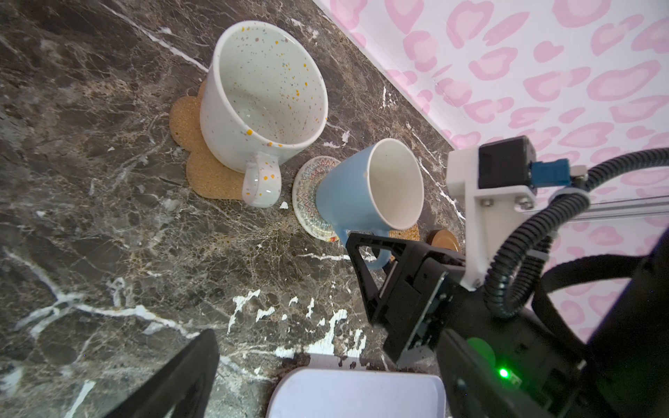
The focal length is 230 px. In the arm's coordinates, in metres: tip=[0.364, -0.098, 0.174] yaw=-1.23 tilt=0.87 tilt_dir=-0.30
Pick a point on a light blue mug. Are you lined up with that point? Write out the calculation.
Light blue mug: pixel (370, 192)
Going straight down, the gripper lands at: (223, 294)
Gap right in the image ≈ 0.086 m
Gap up in the image ≈ 0.083 m
Image right, in the arm's axes = (cos(yaw), sin(yaw)) = (cos(-1.23), sin(-1.23)) = (0.334, -0.942)
Image up, in the arm's axes = (-sin(yaw), cos(yaw)) = (0.942, 0.334)
Move = gap right * image right + gap up * image up = 0.086 * (0.334, -0.942) + 0.083 * (0.942, 0.334) = (0.107, -0.053) m
Goal = tip + move = (0.364, -0.098) + (0.107, -0.053) = (0.471, -0.151) m
Length of the move = sqrt(0.107^2 + (-0.053)^2) = 0.119 m
Lined up (within 0.02 m)? 0.119 >= 0.02, so no
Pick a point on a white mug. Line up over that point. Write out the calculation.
White mug: pixel (263, 110)
Going straight down, the gripper lands at: (223, 294)
Gap right in the image ≈ 0.023 m
Gap up in the image ≈ 0.180 m
Image right, in the arm's axes = (cos(yaw), sin(yaw)) = (cos(-1.23), sin(-1.23)) = (0.334, -0.942)
Image up, in the arm's axes = (-sin(yaw), cos(yaw)) = (0.942, 0.334)
Move = gap right * image right + gap up * image up = 0.023 * (0.334, -0.942) + 0.180 * (0.942, 0.334) = (0.177, 0.038) m
Goal = tip + move = (0.364, -0.098) + (0.177, 0.038) = (0.541, -0.060) m
Length of the move = sqrt(0.177^2 + 0.038^2) = 0.181 m
Lined up before moving (within 0.02 m)? 0.181 >= 0.02, so no
